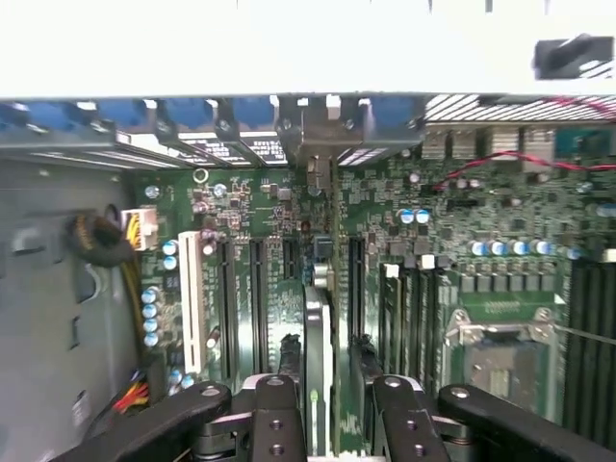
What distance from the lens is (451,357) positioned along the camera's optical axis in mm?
245

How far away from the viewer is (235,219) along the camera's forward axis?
0.770ft

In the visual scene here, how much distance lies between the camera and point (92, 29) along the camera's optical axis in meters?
0.081

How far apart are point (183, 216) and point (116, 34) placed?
0.523 ft

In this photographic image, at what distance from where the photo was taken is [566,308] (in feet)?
0.799

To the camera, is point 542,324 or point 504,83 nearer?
point 504,83

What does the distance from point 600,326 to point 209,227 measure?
26.0 centimetres

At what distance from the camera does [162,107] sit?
0.387 feet

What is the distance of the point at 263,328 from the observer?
0.790ft

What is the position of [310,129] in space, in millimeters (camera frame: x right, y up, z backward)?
(1, 35, -126)

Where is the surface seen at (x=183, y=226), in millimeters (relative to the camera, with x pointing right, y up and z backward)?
(-76, 5, -234)

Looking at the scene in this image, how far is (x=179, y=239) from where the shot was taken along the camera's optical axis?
223 millimetres

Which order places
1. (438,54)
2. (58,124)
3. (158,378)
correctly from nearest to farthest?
(438,54), (58,124), (158,378)

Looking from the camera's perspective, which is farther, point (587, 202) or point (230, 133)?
point (587, 202)

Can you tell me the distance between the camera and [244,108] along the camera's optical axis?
11.1 centimetres

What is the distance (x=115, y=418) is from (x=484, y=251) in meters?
0.230

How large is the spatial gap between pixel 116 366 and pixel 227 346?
0.064 meters

